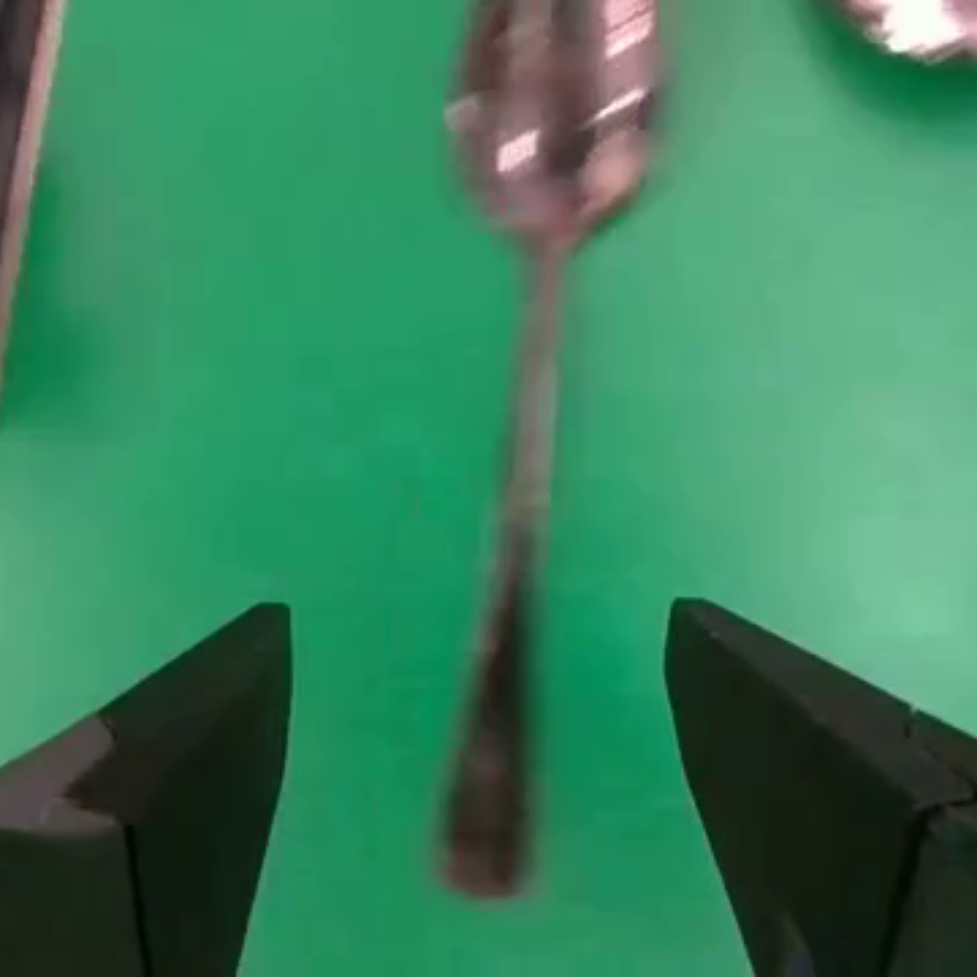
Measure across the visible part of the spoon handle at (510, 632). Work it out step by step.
Physical span ≈ 13.8 cm
Opposite edges: (480, 897), (557, 239)
Span in the image = √((557 - 480)² + (897 - 239)²) = 662 px
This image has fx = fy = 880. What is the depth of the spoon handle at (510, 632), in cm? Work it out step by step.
Distance = focal length · physical span / span in the image = 880 · 13.8 / 662 = 18.3 cm
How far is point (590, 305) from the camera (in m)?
0.19
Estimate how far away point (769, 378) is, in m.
0.18
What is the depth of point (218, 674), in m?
0.08
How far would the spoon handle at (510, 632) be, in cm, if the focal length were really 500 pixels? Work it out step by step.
Distance = focal length · physical span / span in the image = 500 · 13.8 / 662 = 10.4 cm
